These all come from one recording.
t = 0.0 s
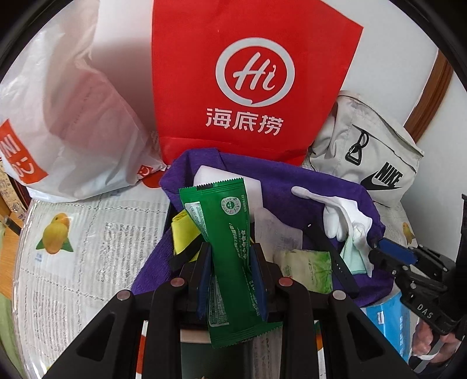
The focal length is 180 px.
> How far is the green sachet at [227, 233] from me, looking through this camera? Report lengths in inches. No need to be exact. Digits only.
5
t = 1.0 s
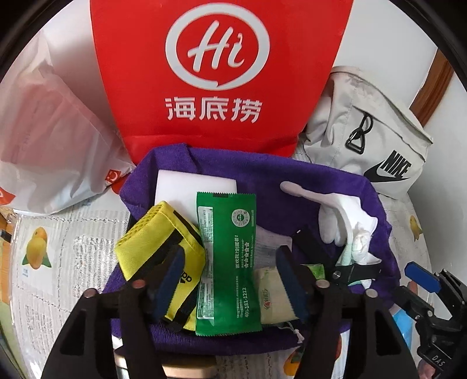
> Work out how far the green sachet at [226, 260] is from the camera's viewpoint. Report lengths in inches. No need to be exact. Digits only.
6
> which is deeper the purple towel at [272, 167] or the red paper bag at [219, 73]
purple towel
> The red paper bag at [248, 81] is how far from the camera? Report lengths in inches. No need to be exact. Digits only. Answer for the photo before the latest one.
6
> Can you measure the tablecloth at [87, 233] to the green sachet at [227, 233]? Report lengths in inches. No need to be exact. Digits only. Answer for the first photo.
8
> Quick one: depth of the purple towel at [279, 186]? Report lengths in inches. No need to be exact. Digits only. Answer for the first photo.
11
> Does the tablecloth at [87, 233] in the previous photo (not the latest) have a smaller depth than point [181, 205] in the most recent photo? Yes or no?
no
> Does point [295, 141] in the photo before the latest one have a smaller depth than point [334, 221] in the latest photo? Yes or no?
no
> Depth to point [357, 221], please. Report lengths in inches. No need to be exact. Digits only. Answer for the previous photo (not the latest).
8
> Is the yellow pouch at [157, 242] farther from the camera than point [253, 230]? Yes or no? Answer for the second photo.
no
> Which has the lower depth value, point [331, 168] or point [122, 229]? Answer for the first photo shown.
point [122, 229]
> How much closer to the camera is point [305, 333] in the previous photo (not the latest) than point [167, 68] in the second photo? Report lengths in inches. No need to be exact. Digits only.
3
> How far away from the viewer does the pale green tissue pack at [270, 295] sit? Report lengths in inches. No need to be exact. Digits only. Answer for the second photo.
5
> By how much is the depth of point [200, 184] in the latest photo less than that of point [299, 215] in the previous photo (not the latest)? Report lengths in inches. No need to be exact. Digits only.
3
